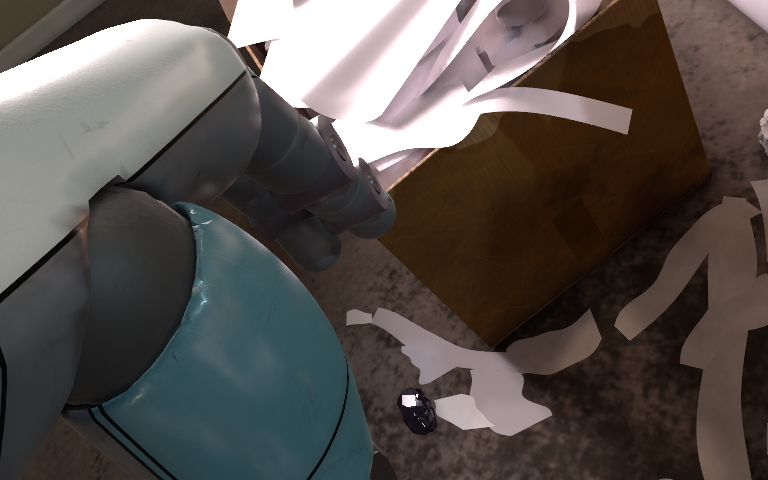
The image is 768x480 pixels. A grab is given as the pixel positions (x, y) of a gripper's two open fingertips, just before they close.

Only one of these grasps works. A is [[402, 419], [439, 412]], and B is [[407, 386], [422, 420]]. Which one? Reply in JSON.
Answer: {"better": "A", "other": "finger_hits_object"}

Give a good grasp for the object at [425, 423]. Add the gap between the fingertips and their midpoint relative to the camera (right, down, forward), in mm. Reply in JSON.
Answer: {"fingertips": [[402, 423], [436, 401]], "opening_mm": 78, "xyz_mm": [67, 325, 1377]}

